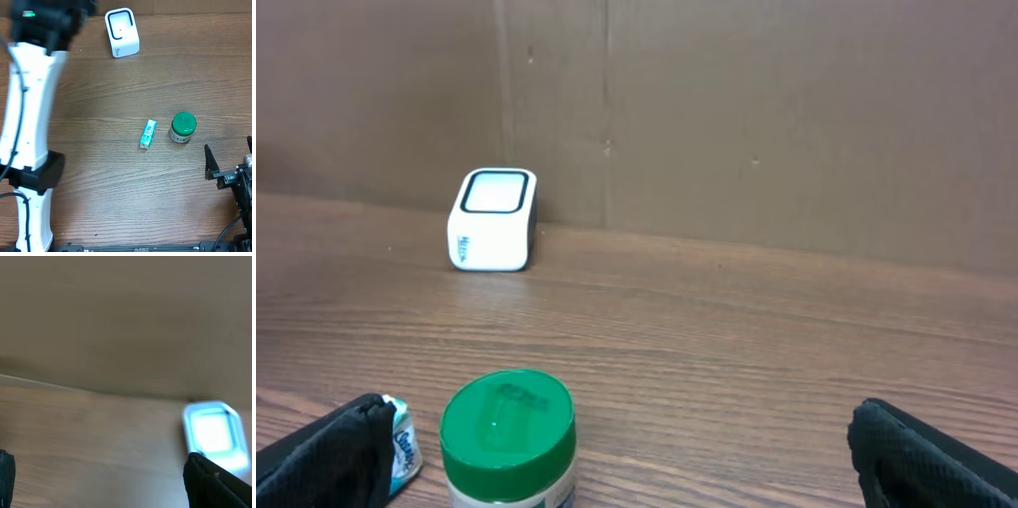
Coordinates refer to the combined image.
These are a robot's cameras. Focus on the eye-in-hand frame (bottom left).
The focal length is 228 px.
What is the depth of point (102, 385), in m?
0.566
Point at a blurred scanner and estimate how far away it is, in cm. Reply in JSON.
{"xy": [215, 434], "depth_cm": 40.7}
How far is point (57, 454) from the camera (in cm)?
51.0
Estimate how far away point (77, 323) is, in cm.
40.3
